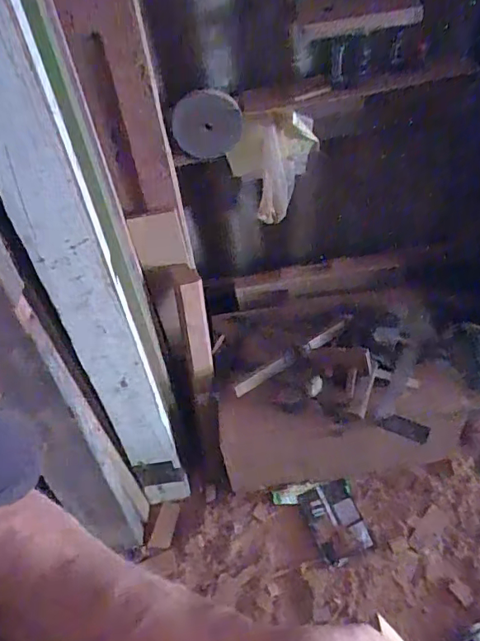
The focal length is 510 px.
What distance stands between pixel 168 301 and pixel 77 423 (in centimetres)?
33.8

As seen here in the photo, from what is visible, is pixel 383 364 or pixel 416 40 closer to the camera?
pixel 416 40

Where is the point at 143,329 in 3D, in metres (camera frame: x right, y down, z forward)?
(-0.232, 0.023, 1.222)

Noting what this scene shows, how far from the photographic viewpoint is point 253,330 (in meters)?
1.45

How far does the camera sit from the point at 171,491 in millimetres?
1346

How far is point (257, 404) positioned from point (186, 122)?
674 mm

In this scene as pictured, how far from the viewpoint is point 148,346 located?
124.7cm

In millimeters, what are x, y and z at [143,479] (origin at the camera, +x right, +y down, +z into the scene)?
(-246, 407, 1298)

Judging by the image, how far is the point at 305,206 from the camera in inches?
49.77

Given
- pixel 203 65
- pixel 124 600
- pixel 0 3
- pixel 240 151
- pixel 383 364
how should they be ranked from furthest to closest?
pixel 383 364 → pixel 240 151 → pixel 203 65 → pixel 0 3 → pixel 124 600

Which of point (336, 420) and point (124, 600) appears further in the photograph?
point (336, 420)

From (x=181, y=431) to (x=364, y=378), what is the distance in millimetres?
492

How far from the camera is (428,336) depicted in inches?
50.85

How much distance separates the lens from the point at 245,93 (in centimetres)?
94.7

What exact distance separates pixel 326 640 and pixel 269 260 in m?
1.17

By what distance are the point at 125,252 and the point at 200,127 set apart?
0.30 metres

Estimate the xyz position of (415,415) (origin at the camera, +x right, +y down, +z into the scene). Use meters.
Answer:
(0.424, 0.230, 1.224)

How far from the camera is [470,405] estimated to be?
4.041 ft

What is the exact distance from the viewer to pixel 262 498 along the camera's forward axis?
132.7cm

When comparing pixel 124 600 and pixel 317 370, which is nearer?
pixel 124 600

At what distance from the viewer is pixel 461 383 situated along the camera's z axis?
1212mm

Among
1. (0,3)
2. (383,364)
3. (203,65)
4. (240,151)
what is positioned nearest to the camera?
(0,3)

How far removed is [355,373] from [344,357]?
0.154ft
